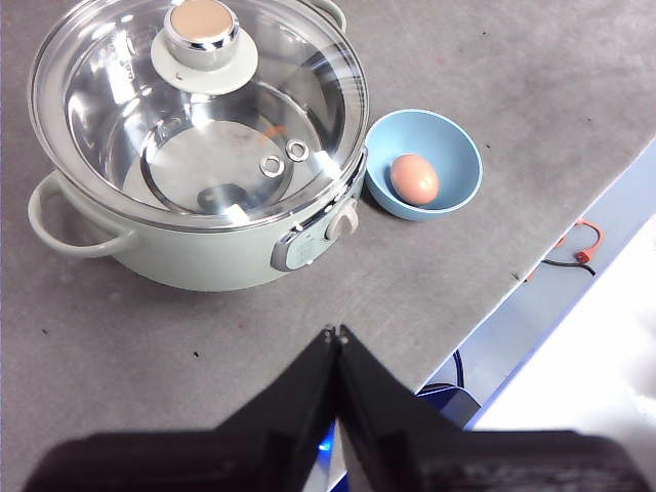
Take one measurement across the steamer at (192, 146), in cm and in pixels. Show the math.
True size ≈ 22.4 cm
Edge pixels: (41, 146), (365, 146)
Size in pixels = 365 - 41 = 324 px
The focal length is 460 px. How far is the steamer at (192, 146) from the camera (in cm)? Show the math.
Distance = focal length · true size / size in pixels = 460 · 22.4 / 324 = 31.8 cm
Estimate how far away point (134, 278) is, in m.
0.42
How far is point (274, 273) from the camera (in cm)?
37.9
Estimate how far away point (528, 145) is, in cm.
55.0
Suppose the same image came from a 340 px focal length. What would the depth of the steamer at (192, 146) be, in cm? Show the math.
Distance = focal length · true size / size in pixels = 340 · 22.4 / 324 = 23.5 cm
